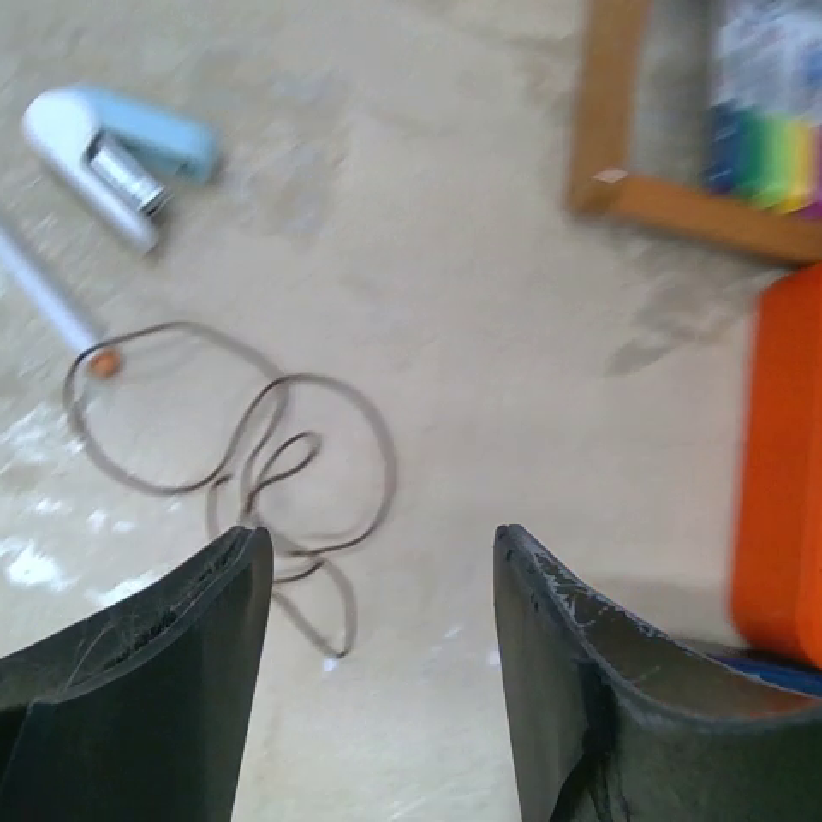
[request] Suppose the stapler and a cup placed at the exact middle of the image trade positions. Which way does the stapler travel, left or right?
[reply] right
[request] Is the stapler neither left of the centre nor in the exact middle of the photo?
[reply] no
